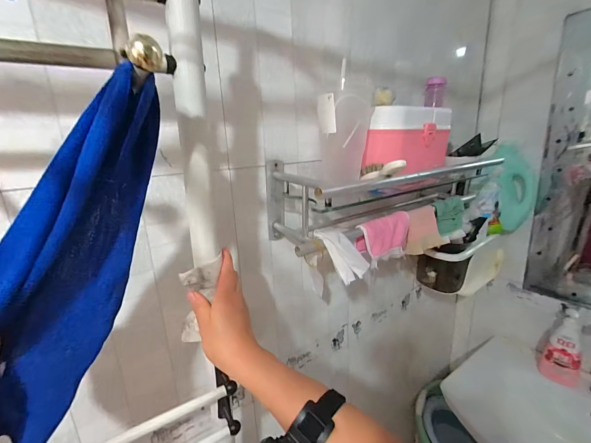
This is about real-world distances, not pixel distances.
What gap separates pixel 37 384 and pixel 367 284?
2.308ft

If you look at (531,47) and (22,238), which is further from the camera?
(531,47)

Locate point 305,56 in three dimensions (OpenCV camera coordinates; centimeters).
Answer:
(1.9, -31.7, 56.8)

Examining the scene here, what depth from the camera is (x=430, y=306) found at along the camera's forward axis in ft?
3.46

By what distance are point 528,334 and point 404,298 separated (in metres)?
0.40

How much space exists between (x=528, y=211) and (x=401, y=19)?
673 millimetres

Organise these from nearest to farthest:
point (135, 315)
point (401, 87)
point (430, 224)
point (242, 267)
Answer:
point (135, 315) < point (242, 267) < point (430, 224) < point (401, 87)

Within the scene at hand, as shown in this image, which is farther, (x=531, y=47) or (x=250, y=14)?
(x=531, y=47)

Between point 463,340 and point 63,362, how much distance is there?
1268 millimetres

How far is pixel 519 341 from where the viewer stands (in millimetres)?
974

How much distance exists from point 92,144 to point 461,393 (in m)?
1.41

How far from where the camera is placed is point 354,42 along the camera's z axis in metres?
0.64

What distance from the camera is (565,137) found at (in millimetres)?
828

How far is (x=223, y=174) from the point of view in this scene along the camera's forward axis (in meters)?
0.52

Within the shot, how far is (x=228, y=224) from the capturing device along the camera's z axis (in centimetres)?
55.0

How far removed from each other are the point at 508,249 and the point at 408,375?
0.56 metres

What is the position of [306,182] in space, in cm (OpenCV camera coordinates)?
(1.8, -6.4, 48.4)

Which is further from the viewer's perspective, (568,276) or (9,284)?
(568,276)

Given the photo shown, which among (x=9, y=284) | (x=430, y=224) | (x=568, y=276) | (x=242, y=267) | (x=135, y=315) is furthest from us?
(x=568, y=276)

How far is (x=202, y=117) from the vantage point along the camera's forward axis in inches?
12.68

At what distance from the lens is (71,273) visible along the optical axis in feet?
0.89

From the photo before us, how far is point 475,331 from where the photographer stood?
43.60 inches

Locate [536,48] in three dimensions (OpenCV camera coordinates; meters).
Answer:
(0.673, -0.482, 0.826)
